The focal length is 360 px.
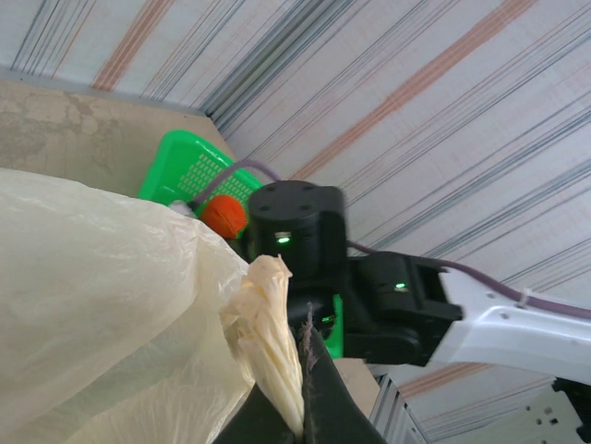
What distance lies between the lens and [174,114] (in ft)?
2.387

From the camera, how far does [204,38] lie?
0.668m

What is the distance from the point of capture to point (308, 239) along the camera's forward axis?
0.243 meters

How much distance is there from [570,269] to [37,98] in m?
0.889

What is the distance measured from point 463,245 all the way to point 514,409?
33.4cm

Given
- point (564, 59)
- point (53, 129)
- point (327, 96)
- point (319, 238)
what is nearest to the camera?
point (319, 238)

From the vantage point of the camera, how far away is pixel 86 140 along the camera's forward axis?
0.510 metres

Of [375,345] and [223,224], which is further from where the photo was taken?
[223,224]

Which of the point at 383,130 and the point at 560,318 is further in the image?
the point at 383,130

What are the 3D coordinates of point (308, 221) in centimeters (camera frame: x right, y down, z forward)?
(1.1, 0.1, 23.7)

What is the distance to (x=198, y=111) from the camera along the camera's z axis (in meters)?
0.841

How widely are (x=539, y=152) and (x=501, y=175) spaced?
6.9 cm

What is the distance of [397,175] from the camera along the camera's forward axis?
0.736 m

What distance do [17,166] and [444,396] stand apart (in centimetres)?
84.2

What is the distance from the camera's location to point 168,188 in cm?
56.4

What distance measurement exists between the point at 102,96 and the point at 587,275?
89.7cm

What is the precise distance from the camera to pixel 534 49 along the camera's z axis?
611mm

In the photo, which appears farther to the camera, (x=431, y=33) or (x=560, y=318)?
(x=431, y=33)

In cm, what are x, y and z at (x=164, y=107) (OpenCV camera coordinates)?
(-26.3, -23.2, 74.4)

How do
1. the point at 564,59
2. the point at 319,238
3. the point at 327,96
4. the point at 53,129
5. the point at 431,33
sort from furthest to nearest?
1. the point at 327,96
2. the point at 431,33
3. the point at 564,59
4. the point at 53,129
5. the point at 319,238

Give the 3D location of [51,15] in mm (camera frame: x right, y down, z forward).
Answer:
(-319, -270, 472)

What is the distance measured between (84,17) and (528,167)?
2.468 feet

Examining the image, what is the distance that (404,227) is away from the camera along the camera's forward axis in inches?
29.29
